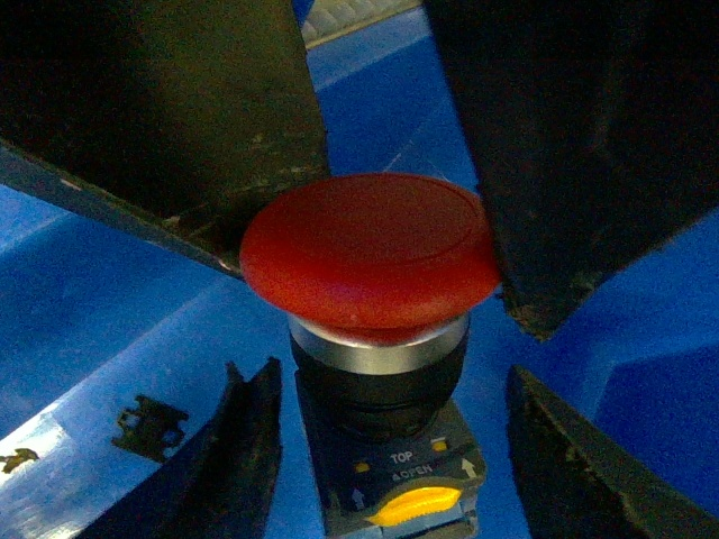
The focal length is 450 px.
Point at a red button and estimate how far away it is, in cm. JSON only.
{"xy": [363, 252], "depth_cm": 6.3}
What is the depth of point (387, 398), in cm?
7.6
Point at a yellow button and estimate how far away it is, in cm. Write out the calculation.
Location: (428, 500)
Opposite edges: (367, 518), (460, 490)
Apparent span = √((460 - 367)² + (518 - 490)²) = 97 px
Actual span ≈ 1.7 cm
Distance from the camera = focal length × actual span / apparent span = 450 × 1.7 / 97 = 7.9 cm
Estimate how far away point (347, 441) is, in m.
0.086
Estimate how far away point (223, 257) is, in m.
0.079
